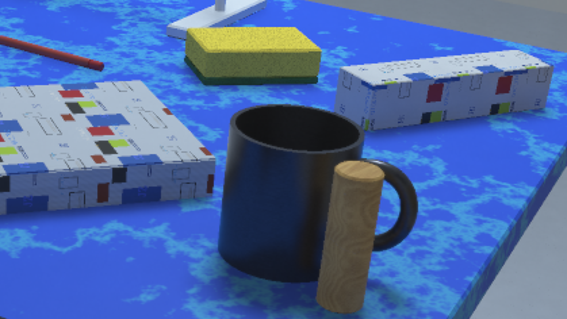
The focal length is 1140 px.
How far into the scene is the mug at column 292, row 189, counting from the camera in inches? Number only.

24.5

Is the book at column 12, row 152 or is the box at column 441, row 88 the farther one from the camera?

box

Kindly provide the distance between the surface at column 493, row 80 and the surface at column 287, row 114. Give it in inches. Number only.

11.9

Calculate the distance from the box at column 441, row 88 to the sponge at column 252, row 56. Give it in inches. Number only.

6.2

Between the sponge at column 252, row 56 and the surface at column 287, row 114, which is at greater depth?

sponge at column 252, row 56

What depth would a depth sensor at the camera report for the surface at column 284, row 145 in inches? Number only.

27.2

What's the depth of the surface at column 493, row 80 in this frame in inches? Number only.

36.8

